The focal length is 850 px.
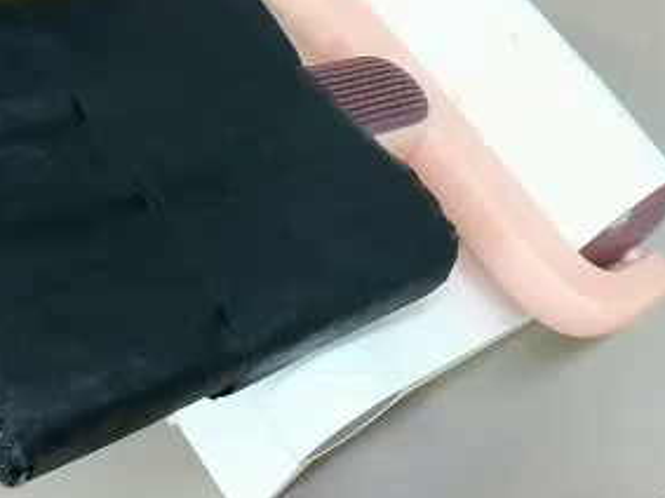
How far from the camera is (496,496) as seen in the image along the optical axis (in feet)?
0.740

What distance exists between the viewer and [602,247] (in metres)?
0.183

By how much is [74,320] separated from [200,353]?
18 millimetres

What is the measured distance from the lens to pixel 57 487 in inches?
9.86

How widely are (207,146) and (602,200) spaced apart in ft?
0.294

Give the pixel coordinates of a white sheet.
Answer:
[313, 386]

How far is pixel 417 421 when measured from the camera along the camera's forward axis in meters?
0.233

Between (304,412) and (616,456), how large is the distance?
0.362 feet

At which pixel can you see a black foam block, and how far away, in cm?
[125,198], 12.1 cm

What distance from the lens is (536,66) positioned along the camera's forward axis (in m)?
0.187

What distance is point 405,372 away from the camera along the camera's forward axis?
0.545 ft

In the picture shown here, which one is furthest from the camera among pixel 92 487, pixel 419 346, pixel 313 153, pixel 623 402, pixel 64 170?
pixel 92 487

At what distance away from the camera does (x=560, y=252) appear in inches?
6.85

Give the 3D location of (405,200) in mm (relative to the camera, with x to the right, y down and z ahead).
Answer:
(13, -8, 147)

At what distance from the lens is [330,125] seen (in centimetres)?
14.9

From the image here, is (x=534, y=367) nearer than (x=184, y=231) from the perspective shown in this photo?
No

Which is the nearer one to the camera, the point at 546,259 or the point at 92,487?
the point at 546,259

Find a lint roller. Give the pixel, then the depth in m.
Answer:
(499, 83), 0.186 m

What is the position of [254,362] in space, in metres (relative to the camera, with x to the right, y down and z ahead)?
(-0.011, 0.016, 0.120)

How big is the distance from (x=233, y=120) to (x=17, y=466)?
6.7cm
